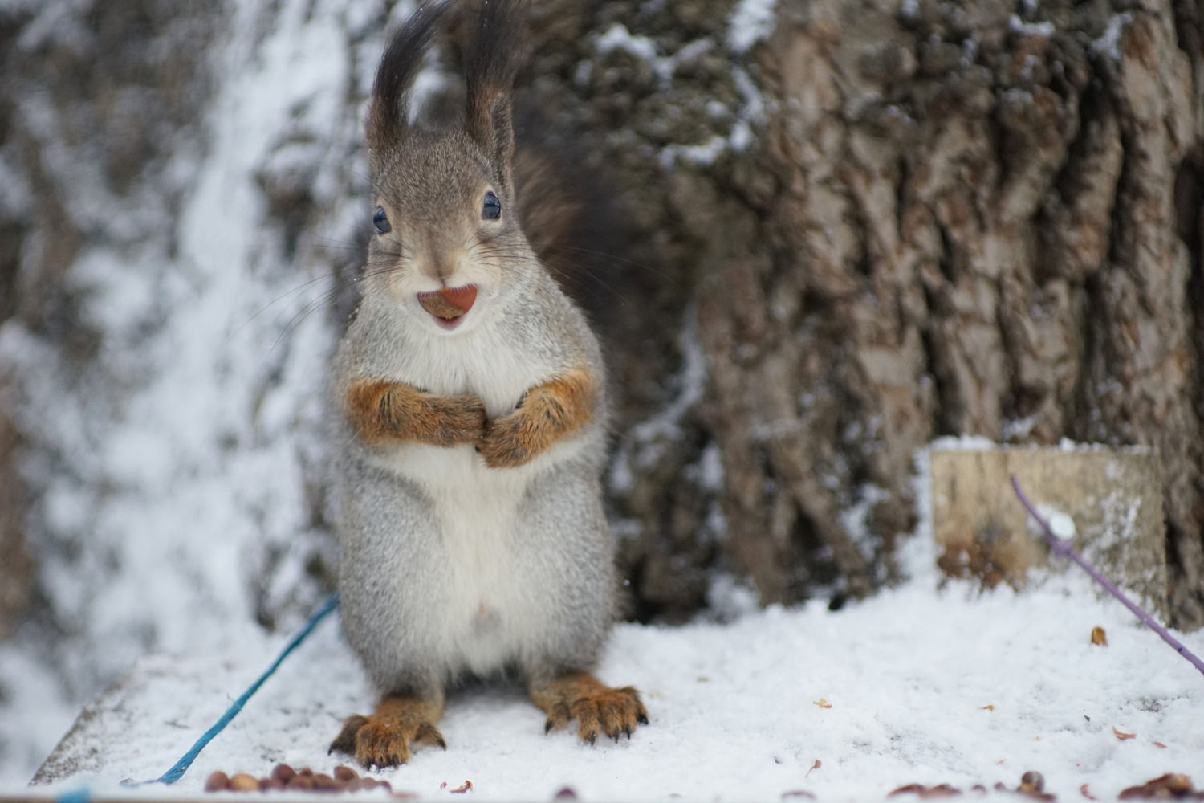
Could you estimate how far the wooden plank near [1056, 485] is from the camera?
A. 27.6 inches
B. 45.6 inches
A.
